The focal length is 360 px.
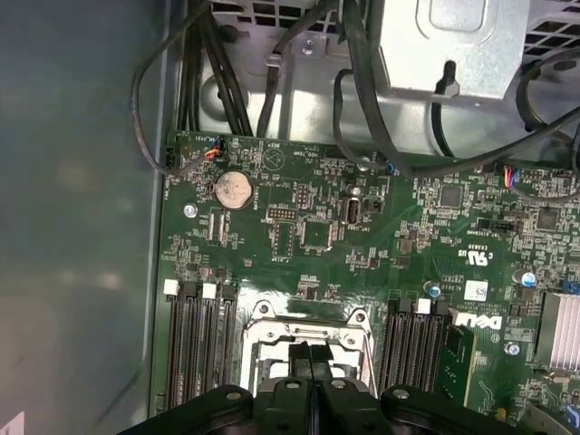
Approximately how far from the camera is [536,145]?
0.216 metres

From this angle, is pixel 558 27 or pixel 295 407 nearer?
pixel 295 407

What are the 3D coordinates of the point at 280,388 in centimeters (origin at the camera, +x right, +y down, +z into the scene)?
(-0.3, 5.2, 11.1)

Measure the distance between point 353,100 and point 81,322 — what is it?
18.0 cm

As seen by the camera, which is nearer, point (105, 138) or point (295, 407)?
point (295, 407)

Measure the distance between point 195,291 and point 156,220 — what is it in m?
0.047

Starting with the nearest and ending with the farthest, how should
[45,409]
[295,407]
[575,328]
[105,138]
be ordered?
[295,407] → [45,409] → [105,138] → [575,328]

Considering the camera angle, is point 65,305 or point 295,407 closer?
point 295,407

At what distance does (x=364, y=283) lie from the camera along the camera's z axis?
0.210 metres

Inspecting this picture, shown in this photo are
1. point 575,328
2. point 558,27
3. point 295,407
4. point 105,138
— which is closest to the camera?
point 295,407

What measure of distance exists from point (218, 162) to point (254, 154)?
2.1cm

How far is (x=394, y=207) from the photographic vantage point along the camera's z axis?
0.677 feet

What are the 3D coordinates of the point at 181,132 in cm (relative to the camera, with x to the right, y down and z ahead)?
(-6.1, -5.0, 20.2)

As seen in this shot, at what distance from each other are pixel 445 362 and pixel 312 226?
10.9 centimetres

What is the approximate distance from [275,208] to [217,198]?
3.3cm

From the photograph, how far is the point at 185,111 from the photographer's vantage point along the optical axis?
0.213m

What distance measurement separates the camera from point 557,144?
21.8 cm

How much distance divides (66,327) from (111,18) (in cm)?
11.7

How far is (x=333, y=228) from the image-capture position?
8.14 inches

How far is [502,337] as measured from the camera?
21.4 centimetres

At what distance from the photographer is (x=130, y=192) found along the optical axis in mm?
168

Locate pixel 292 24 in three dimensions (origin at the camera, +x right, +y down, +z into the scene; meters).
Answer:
(0.001, -0.109, 0.196)

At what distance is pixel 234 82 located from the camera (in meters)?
0.206
